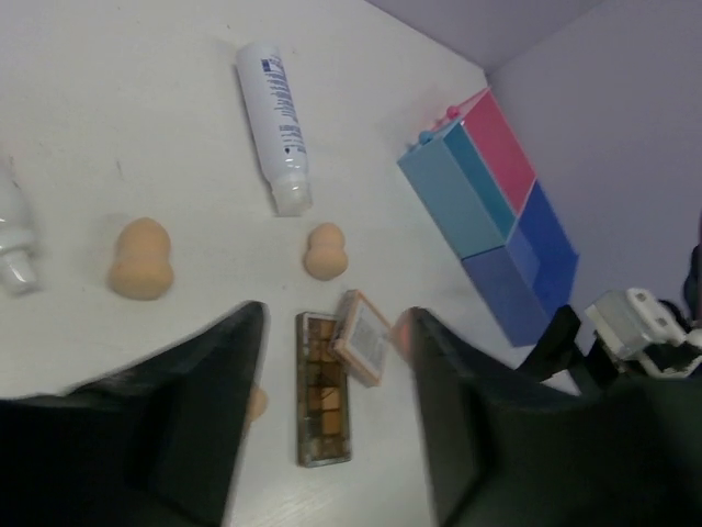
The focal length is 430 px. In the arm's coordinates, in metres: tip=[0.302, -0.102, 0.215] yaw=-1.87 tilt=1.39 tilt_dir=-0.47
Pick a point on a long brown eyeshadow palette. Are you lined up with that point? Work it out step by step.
Long brown eyeshadow palette: pixel (323, 390)
Where the gripper would land if lowered straight down: (139, 386)
Offset right in the image ≈ 0.153 m
Offset up in the image ≈ 0.015 m
Image right, in the arm's axes = (cos(yaw), sin(yaw)) = (cos(-1.87), sin(-1.87)) = (-0.295, -0.956)
Image up, in the arm's axes = (-sin(yaw), cos(yaw)) = (0.956, -0.295)
Move = offset right · image right + offset up · image up = 0.153 · (-0.295, -0.956) + 0.015 · (0.956, -0.295) = (-0.031, -0.151) m
New position = tip + move = (0.302, -0.102) + (-0.031, -0.151) = (0.271, -0.253) m
Length of the move = √((-0.031)² + (-0.151)²) = 0.154 m
Lined up (within 0.02 m)? 0.154 ≥ 0.02, so no
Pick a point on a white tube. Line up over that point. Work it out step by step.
White tube: pixel (259, 65)
Where the gripper would land if lowered straight down: (139, 386)
Offset right in the image ≈ 0.030 m
Offset up in the image ≈ 0.282 m
Image right, in the arm's axes = (cos(yaw), sin(yaw)) = (cos(-1.87), sin(-1.87)) = (-0.295, -0.956)
Image up, in the arm's axes = (-sin(yaw), cos(yaw)) = (0.956, -0.295)
Move = offset right · image right + offset up · image up = 0.030 · (-0.295, -0.956) + 0.282 · (0.956, -0.295) = (0.261, -0.112) m
New position = tip + move = (0.302, -0.102) + (0.261, -0.112) = (0.563, -0.214) m
Length of the move = √(0.261² + (-0.112)²) = 0.284 m
Already lined up (within 0.02 m)? 0.284 ≥ 0.02, so no
